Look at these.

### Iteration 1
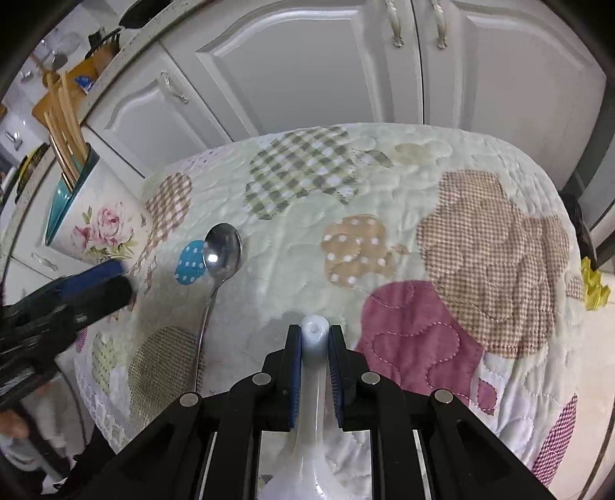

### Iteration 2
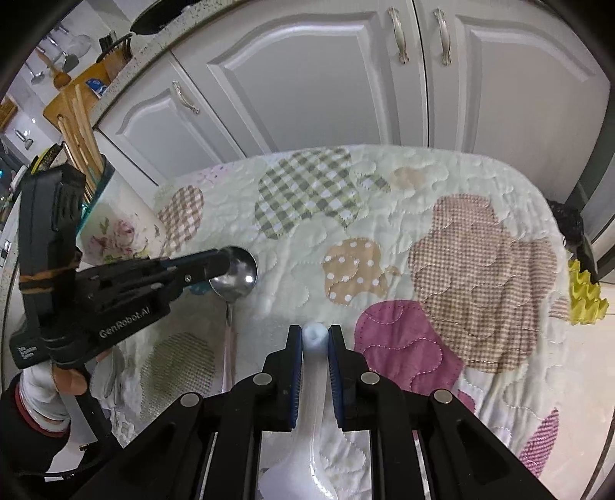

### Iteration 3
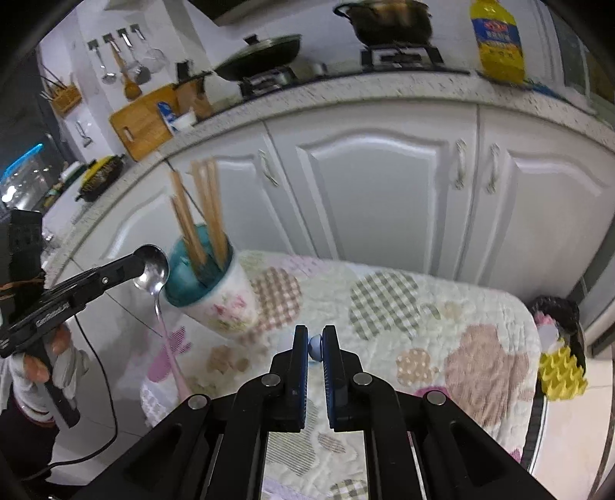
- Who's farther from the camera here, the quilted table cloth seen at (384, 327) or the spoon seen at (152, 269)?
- The quilted table cloth.
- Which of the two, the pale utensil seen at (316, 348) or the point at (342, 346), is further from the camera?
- The point at (342, 346).
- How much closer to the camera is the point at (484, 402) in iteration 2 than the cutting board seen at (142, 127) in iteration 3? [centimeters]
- 60.1 centimeters.
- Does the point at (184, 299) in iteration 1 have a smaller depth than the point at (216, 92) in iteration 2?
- Yep.
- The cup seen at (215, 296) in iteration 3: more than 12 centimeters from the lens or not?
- Yep.
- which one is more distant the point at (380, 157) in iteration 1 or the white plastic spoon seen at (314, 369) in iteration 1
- The point at (380, 157) in iteration 1.
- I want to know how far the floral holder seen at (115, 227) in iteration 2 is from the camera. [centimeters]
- 18.4 centimeters.
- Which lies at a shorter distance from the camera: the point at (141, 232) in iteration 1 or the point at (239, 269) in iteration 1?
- The point at (239, 269) in iteration 1.
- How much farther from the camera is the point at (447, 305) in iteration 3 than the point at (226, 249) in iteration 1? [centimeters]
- 11.6 centimeters.
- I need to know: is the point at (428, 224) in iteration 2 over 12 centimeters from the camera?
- Yep.
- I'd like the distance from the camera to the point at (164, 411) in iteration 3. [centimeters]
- 28.1 centimeters.
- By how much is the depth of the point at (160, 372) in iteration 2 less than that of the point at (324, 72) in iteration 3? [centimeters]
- 21.8 centimeters.
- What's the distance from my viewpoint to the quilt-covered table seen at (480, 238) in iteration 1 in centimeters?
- 11.8 centimeters.
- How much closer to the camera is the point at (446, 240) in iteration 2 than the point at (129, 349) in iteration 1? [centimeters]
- 3.2 centimeters.
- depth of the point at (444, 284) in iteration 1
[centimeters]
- 11.7 centimeters.
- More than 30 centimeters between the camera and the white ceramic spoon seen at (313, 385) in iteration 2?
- Nope.
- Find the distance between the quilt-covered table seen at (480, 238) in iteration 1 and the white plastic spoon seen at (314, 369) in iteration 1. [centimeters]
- 12.6 centimeters.
